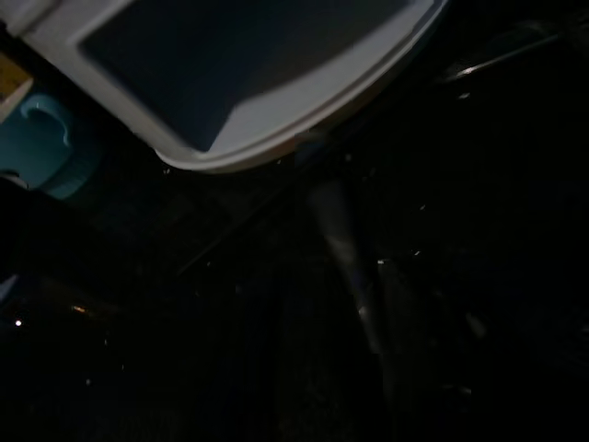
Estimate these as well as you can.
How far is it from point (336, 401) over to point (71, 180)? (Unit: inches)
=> ~11.6 in
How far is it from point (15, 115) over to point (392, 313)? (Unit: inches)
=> ~11.8 in
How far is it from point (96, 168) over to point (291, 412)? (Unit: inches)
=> ~11.5 in
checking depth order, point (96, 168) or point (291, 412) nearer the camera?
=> Point (291, 412)
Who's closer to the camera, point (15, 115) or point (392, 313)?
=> Point (392, 313)
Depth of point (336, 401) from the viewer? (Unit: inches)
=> ~2.5 in
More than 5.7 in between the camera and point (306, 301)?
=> No
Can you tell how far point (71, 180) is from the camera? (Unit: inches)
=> ~11.3 in
